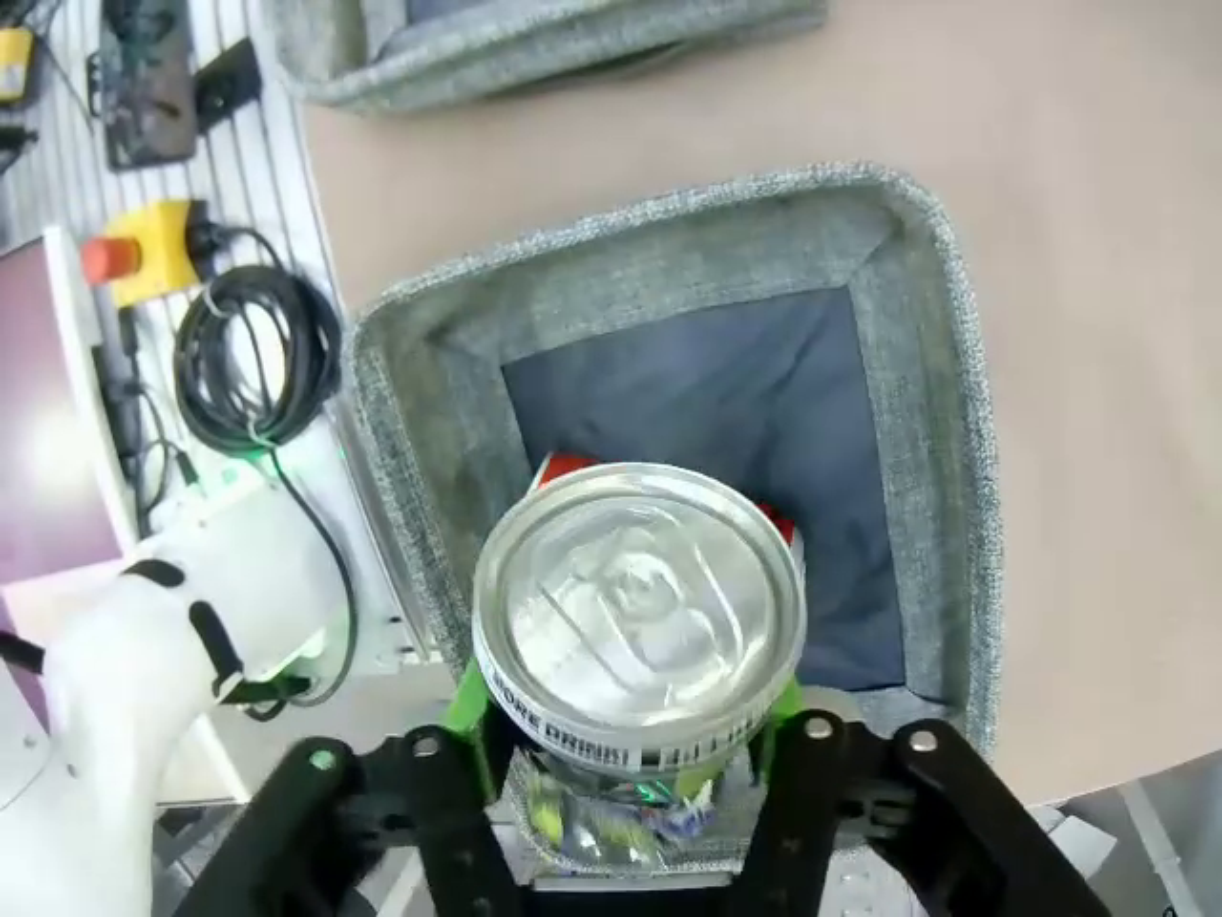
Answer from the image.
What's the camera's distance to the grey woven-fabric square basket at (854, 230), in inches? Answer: 10.1
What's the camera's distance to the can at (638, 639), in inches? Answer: 4.3
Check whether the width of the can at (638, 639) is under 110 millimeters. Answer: Yep.
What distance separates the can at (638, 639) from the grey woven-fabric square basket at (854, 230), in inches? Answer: 8.4
